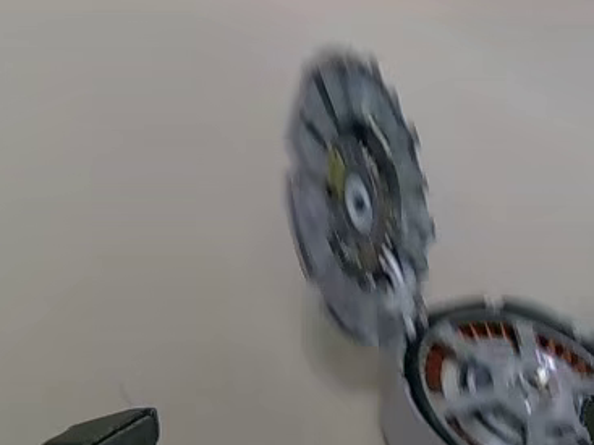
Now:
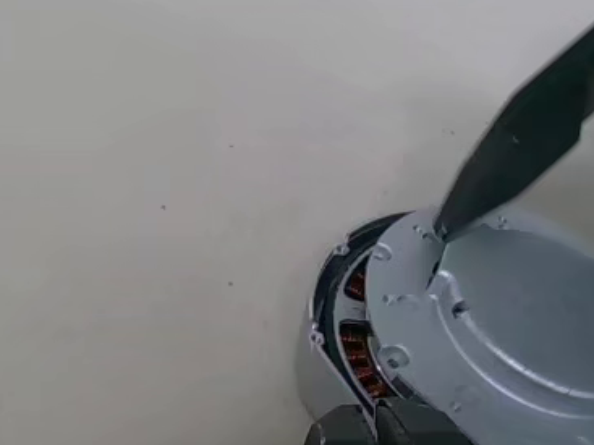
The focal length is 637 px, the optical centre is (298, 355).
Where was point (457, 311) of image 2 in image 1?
moved
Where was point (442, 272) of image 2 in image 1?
moved
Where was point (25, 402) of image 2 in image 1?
out of view
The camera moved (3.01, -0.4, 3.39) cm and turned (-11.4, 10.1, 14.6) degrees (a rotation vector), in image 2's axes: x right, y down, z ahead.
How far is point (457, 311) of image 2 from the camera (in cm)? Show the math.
Match in image 1: it moved, so can't triangulate
Depth ~ 14.6 cm
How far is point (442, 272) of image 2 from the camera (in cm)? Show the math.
Match in image 1: it moved, so can't triangulate
Depth ~ 15.1 cm
